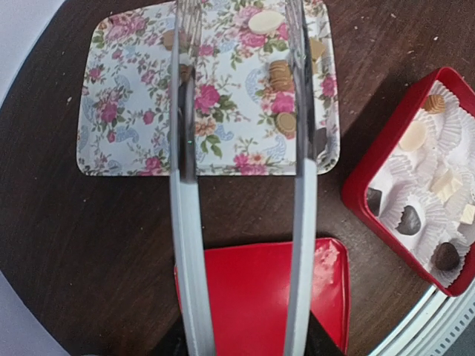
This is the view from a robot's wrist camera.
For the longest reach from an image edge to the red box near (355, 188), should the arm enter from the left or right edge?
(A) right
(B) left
(B)
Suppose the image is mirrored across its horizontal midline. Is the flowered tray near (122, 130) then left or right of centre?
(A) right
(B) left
(B)
